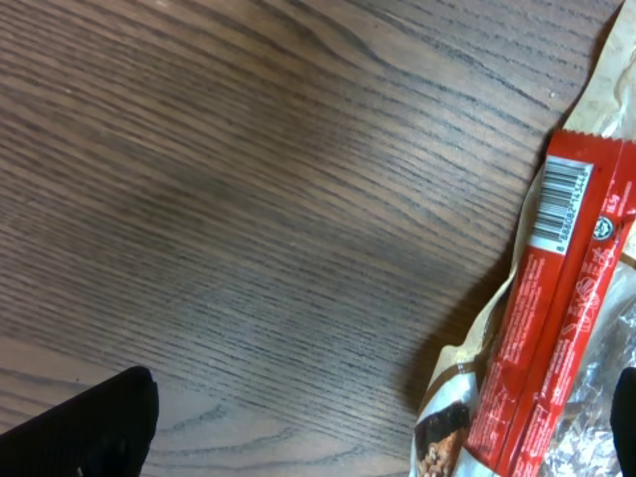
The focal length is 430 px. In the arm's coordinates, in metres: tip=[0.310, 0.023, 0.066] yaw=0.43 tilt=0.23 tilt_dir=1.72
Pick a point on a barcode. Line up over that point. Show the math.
Barcode: pixel (567, 172)
Spot straight below the gripper: (364, 281)
Error right in the picture ≈ 0.071 m
Error up in the picture ≈ 0.044 m
Picture right, in the arm's axes = (cos(yaw), sin(yaw)) = (cos(0.43), sin(0.43)) = (0.909, 0.417)
Picture up, in the arm's axes = (-sin(yaw), cos(yaw)) = (-0.417, 0.909)
Move = error right × picture right + error up × picture up = 0.071 × (0.909, 0.417) + 0.044 × (-0.417, 0.909) = (0.046, 0.070) m
Target = tip + move = (0.310, 0.023) + (0.046, 0.070) = (0.356, 0.093) m
Distance to move = √(0.046² + 0.070²) = 0.084 m
Lined up before moving (within 0.02 m)? 0.084 ≥ 0.02, so no
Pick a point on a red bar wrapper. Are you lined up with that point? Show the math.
Red bar wrapper: pixel (596, 171)
Spot straight below the gripper: (364, 281)
Error right in the picture ≈ 0.078 m
Error up in the picture ≈ 0.045 m
Picture right, in the arm's axes = (cos(yaw), sin(yaw)) = (cos(0.43), sin(0.43)) = (0.909, 0.417)
Picture up, in the arm's axes = (-sin(yaw), cos(yaw)) = (-0.417, 0.909)
Move = error right × picture right + error up × picture up = 0.078 × (0.909, 0.417) + 0.045 × (-0.417, 0.909) = (0.052, 0.073) m
Target = tip + move = (0.310, 0.023) + (0.052, 0.073) = (0.362, 0.096) m
Distance to move = √(0.052² + 0.073²) = 0.090 m
Lined up (within 0.02 m)? 0.090 ≥ 0.02, so no
